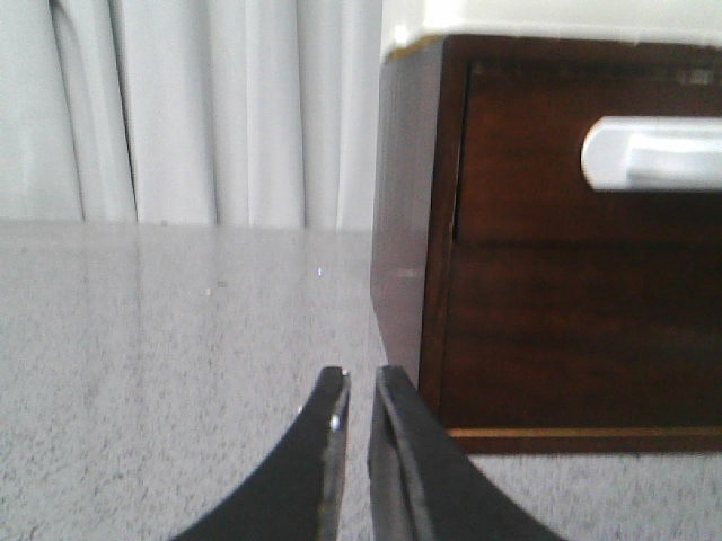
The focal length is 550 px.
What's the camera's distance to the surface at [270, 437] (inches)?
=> 12.5 in
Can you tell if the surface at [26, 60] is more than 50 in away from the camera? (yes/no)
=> No
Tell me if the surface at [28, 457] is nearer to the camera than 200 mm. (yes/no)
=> No
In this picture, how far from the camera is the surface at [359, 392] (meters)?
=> 0.370 m
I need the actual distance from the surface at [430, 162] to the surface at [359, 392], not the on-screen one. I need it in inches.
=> 6.8 in
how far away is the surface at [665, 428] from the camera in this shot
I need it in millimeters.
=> 307 mm
